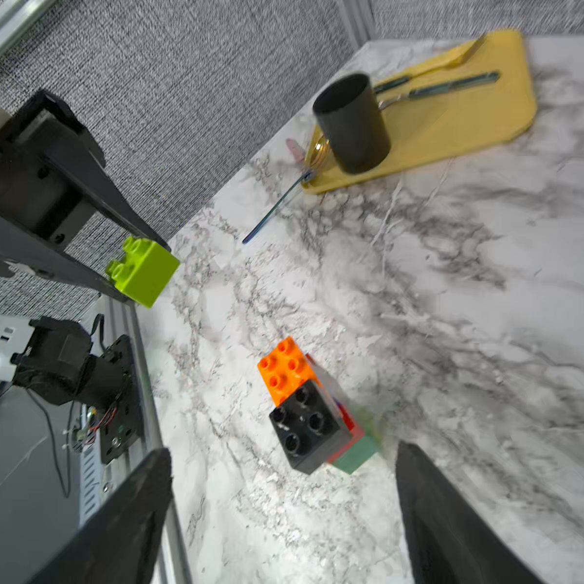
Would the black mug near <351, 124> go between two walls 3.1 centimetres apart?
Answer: no
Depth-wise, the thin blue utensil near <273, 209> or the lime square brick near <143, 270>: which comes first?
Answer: The lime square brick is nearer.
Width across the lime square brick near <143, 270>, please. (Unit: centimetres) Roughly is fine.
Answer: About 3 centimetres, judging by the image.
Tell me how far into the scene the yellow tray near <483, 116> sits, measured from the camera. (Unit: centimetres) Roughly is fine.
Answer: Close to 41 centimetres.
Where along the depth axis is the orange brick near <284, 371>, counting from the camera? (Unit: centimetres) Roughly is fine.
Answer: About 22 centimetres.
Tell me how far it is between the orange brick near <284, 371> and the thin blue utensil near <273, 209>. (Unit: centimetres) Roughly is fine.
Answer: 36 centimetres or so.
